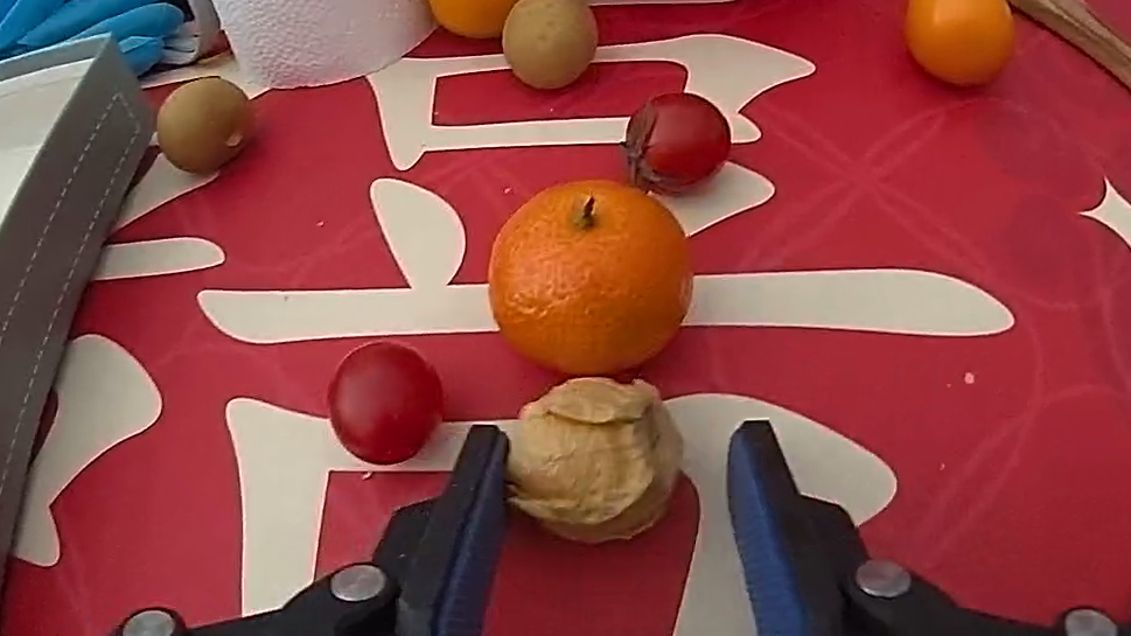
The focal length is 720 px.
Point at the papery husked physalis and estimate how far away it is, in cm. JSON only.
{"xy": [592, 462], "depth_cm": 10.6}
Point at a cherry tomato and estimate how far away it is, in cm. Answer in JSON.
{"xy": [386, 418], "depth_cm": 11.5}
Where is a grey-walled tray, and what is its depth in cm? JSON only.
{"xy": [5, 310], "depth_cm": 11.7}
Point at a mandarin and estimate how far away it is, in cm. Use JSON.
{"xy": [590, 273], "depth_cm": 11.9}
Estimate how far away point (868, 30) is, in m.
0.206
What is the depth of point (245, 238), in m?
0.163
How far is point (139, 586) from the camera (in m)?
0.110
